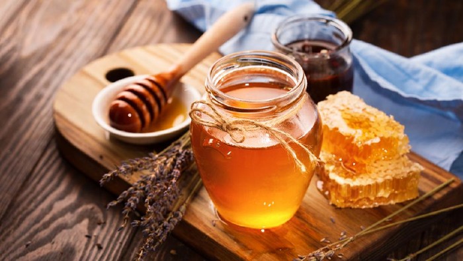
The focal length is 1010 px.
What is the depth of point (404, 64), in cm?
84.5
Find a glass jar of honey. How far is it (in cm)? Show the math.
Pixel: (256, 138)
Edges: (256, 51), (257, 228)
Apparent size = √((257 − 256)² + (228 − 51)²) = 177 px
Actual size ≈ 11.6 cm
Depth = focal length × actual size ÷ apparent size = 1010 × 11.6 ÷ 177 = 66.2 cm
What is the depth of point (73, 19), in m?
0.970
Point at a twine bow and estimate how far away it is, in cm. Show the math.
Pixel: (247, 125)
Edges: (192, 108), (319, 160)
Apparent size = √((319 − 192)² + (160 − 108)²) = 137 px
Actual size ≈ 8.7 cm
Depth = focal length × actual size ÷ apparent size = 1010 × 8.7 ÷ 137 = 64.1 cm
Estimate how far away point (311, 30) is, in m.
0.815
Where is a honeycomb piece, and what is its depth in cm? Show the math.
Pixel: (368, 182)
Edges: (317, 184), (417, 180)
Apparent size = √((417 − 317)² + (184 − 180)²) = 100 px
Actual size ≈ 7.2 cm
Depth = focal length × actual size ÷ apparent size = 1010 × 7.2 ÷ 100 = 72.7 cm
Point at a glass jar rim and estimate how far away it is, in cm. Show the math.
Pixel: (260, 58)
Edges: (206, 79), (304, 75)
Apparent size = √((304 − 206)² + (79 − 75)²) = 98 px
Actual size ≈ 6.4 cm
Depth = focal length × actual size ÷ apparent size = 1010 × 6.4 ÷ 98 = 66.0 cm
